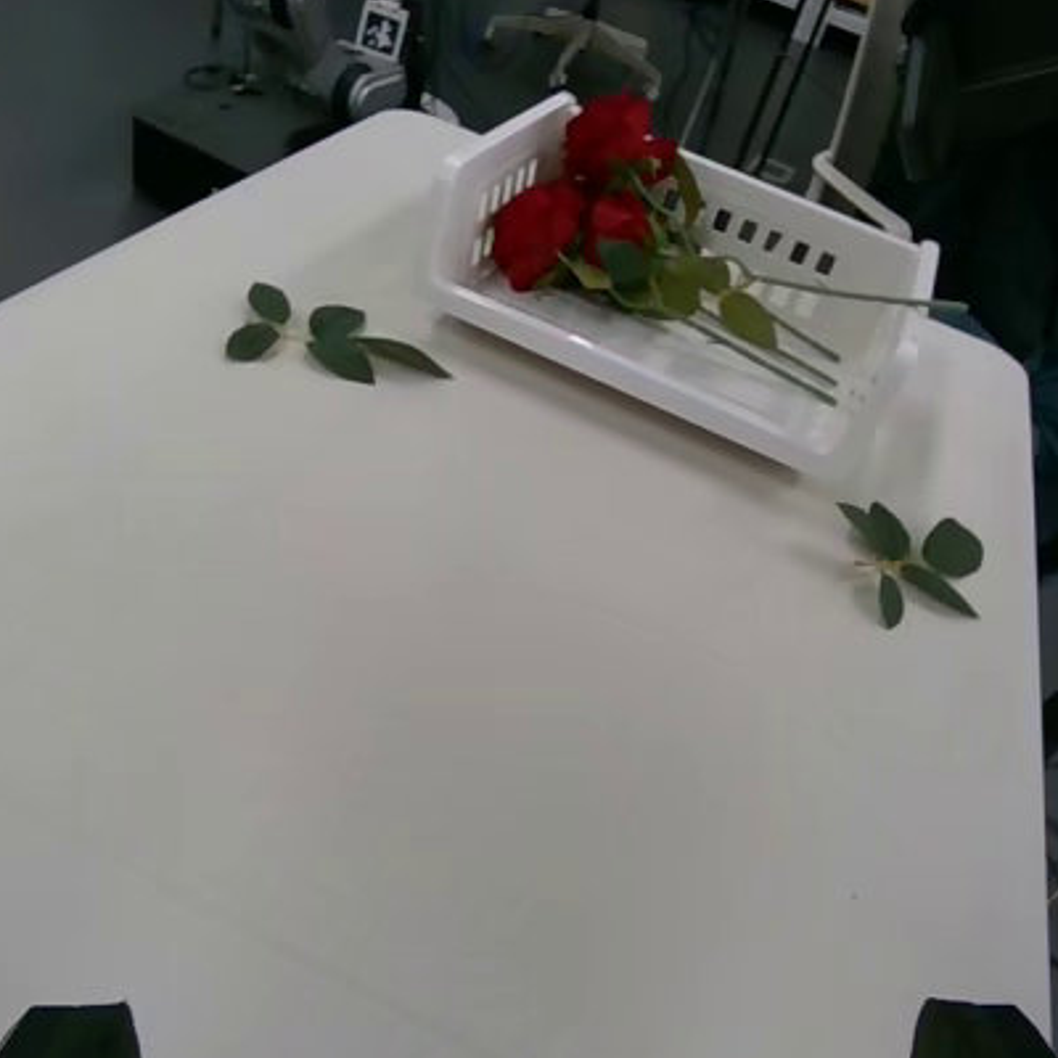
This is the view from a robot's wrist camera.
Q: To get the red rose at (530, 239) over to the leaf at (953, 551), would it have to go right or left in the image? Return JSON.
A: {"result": "right"}
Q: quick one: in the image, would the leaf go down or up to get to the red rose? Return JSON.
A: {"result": "up"}
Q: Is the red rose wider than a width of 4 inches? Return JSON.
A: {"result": false}
